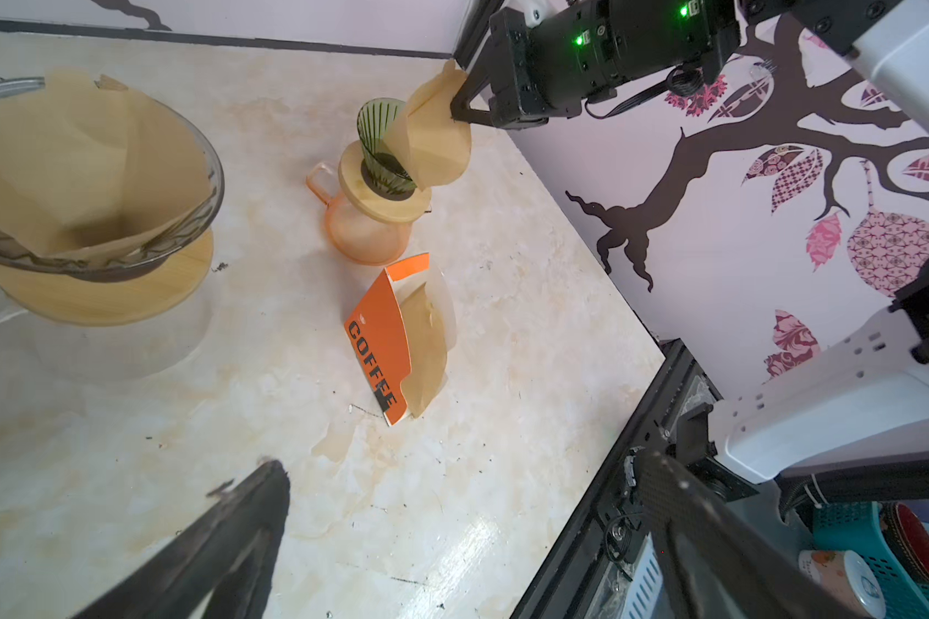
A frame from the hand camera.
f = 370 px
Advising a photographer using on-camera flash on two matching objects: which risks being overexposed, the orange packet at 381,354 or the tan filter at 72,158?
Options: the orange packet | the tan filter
the tan filter
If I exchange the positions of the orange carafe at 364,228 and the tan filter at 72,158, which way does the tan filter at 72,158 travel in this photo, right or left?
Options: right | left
right
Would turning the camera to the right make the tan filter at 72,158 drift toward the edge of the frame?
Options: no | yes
yes
